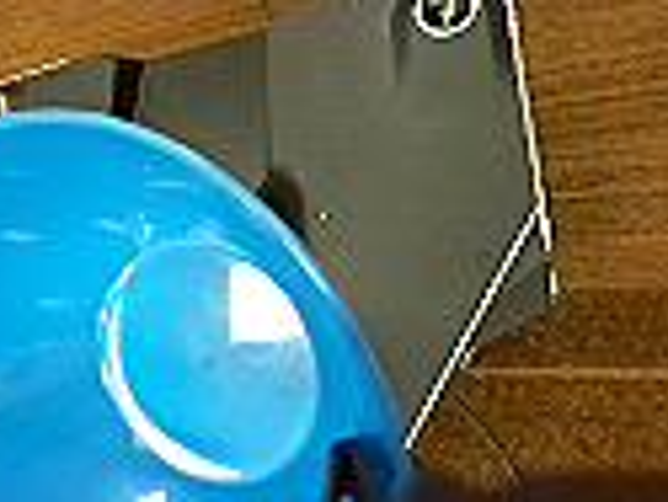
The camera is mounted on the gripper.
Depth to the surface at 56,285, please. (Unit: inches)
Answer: It's roughly 6.9 in from the lens.
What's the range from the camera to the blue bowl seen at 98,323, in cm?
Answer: Depth: 18.5 cm.
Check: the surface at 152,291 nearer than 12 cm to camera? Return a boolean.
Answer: false
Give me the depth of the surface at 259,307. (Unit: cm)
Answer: It's about 16.9 cm away.
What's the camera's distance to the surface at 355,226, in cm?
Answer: 42.5 cm.
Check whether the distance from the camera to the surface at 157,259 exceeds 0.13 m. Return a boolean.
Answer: true
